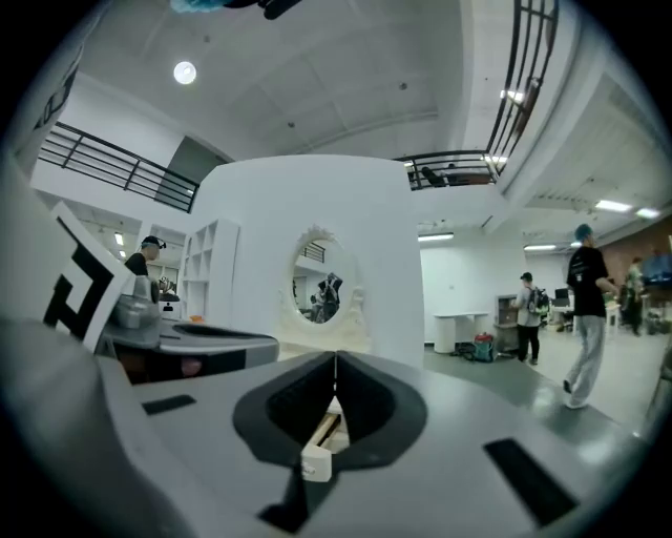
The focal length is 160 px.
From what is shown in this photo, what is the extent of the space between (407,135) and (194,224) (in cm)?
551.3

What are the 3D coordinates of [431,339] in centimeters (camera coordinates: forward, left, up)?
(291.6, -195.8, -144.7)

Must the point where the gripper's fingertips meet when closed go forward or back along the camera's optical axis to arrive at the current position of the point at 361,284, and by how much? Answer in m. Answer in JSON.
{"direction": "forward", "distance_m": 0.831}

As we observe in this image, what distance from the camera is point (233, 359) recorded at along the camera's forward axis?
84mm

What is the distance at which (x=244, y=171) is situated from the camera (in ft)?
5.804

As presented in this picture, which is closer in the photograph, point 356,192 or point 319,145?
point 356,192

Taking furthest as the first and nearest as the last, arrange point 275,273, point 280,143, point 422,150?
1. point 280,143
2. point 422,150
3. point 275,273

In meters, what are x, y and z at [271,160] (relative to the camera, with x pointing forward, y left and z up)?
(1.552, 0.771, 1.289)

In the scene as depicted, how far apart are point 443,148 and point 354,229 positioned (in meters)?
4.608

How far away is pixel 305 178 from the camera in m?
1.262

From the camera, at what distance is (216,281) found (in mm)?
1329

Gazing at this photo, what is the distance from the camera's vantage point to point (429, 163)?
2477 millimetres

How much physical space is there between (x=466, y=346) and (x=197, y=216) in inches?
216.10

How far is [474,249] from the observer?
282.3 centimetres

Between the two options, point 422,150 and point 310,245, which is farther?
point 422,150

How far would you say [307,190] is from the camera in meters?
1.223

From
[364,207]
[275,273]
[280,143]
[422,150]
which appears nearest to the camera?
[364,207]

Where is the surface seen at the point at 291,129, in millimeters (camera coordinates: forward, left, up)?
(3550, 1320, 4023)

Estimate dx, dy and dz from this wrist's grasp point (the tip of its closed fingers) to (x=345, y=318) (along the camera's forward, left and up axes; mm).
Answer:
(802, -55, -227)

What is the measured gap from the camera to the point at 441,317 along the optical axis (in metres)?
2.742

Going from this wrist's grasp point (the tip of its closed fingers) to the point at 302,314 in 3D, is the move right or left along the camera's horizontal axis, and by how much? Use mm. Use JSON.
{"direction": "left", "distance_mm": 240}

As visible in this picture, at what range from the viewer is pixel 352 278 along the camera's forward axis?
0.932m

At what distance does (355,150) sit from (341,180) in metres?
4.140

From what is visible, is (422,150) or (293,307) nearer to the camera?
(293,307)

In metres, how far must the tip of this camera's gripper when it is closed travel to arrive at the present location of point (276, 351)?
0.053

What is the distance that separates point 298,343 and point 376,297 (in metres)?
0.541

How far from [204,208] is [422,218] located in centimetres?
384.5
